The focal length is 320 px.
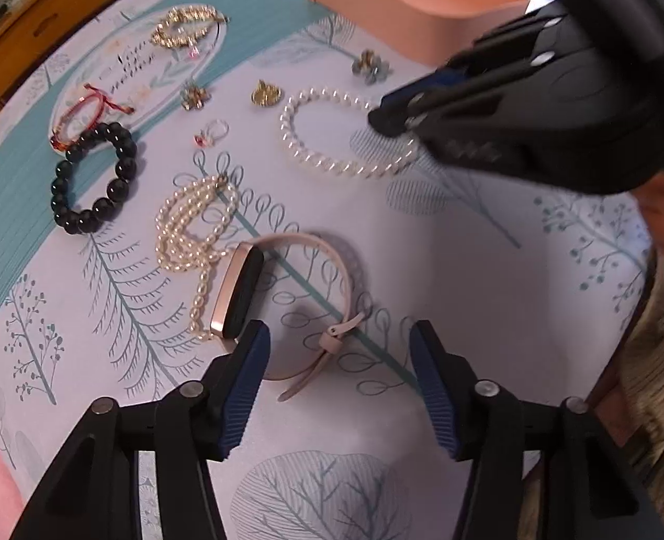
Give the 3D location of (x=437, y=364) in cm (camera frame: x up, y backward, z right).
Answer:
(-2.8, -8.7, 3.0)

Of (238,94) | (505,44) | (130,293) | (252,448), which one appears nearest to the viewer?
(505,44)

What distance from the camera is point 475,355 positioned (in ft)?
0.456

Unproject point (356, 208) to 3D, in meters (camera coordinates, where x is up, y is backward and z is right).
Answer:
(0.031, -0.161, 0.012)

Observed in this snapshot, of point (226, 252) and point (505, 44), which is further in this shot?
point (226, 252)

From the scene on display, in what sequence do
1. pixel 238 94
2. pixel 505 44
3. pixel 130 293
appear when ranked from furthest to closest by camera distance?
pixel 238 94, pixel 130 293, pixel 505 44

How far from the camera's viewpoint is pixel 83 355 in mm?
148

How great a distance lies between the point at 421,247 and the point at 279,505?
0.148 m

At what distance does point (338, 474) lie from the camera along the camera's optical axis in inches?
5.09

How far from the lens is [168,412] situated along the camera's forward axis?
2.76 inches

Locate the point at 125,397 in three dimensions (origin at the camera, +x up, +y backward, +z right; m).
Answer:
(-0.073, -0.141, -0.114)

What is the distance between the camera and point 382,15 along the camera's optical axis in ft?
0.560

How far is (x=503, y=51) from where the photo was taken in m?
0.105

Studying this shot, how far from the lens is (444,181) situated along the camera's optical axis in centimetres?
16.2

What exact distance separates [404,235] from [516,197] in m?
0.072

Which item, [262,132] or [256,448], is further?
[262,132]

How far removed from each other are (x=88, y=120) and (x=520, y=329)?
0.348 metres

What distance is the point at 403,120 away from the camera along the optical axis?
13.6 cm

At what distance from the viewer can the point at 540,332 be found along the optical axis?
0.455 ft

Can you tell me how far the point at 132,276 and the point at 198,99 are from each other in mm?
125

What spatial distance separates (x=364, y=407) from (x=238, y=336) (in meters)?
0.066

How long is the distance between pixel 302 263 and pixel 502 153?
0.349 ft

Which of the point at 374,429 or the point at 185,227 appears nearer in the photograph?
the point at 374,429
